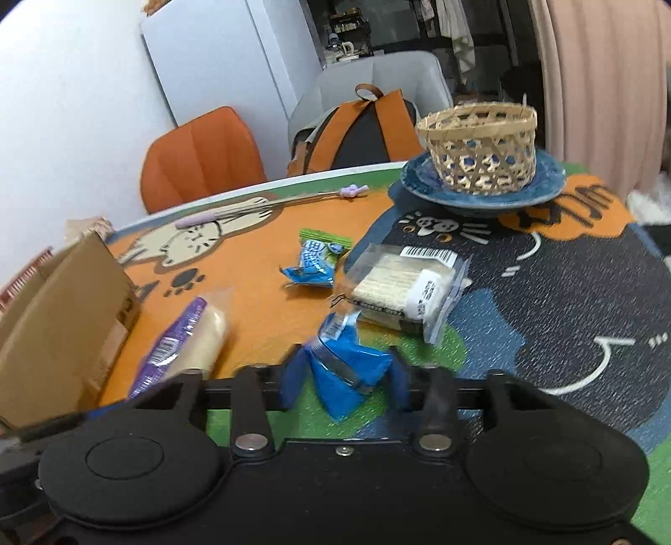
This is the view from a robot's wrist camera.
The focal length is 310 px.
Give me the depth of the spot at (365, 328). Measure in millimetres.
189mm, roughly.
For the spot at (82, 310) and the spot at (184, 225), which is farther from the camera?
The spot at (184, 225) is farther.
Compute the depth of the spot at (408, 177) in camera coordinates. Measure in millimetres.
Close to 273mm.
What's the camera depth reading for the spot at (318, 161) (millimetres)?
It's about 650mm away.
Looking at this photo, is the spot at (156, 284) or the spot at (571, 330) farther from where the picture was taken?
That would be the spot at (156, 284).
